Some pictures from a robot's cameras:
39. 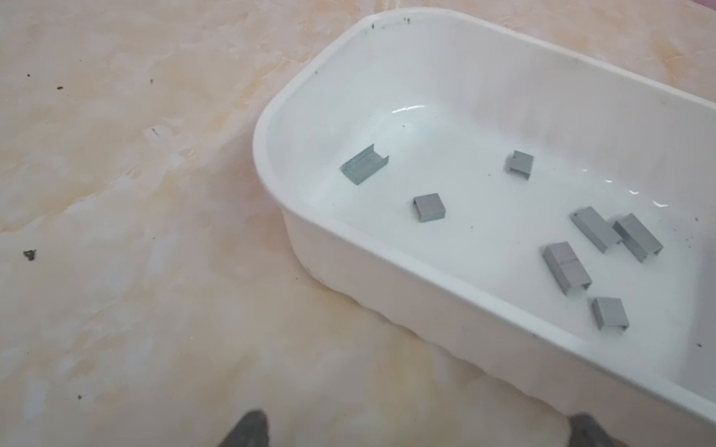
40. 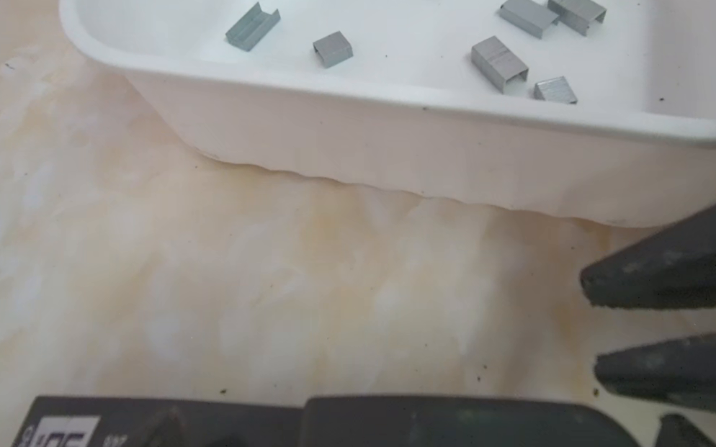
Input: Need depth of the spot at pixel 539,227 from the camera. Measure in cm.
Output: 16.7 cm
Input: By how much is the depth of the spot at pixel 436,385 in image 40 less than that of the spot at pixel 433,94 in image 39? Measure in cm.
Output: 14.6 cm
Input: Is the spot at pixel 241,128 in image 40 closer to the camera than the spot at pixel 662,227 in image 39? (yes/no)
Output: yes
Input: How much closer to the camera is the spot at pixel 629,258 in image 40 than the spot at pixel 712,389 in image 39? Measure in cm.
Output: 11.1 cm
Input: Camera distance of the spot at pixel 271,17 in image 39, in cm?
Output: 38.0 cm
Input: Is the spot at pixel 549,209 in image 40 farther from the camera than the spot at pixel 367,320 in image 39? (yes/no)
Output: no
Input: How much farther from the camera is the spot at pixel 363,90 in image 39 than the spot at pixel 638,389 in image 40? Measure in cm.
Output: 18.2 cm
